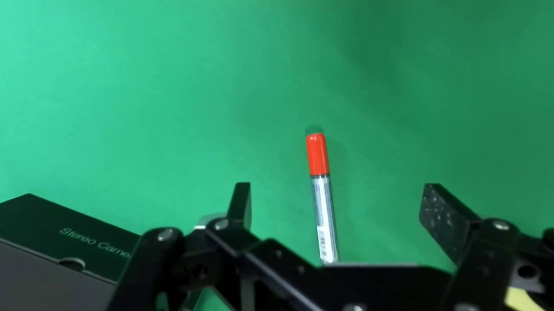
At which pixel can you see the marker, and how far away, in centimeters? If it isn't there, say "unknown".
x=323, y=196, 28.9 cm

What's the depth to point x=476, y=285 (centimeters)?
7.7 cm

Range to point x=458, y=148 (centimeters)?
28.8 cm

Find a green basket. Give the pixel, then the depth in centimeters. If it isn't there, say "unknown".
unknown

